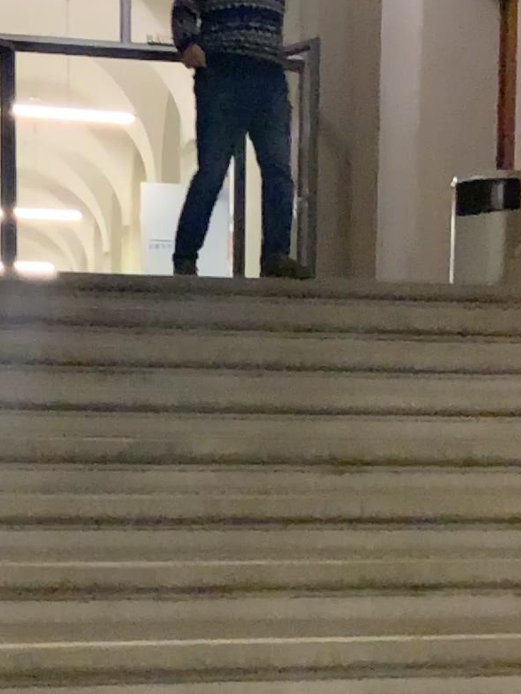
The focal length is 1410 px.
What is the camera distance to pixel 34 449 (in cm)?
408

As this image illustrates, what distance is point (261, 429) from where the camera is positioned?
4.38 m

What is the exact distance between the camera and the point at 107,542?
3680 millimetres

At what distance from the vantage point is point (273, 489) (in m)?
4.04

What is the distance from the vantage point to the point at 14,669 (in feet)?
10.5

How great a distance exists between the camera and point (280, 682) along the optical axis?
10.7ft

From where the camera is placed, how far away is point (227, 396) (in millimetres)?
4582
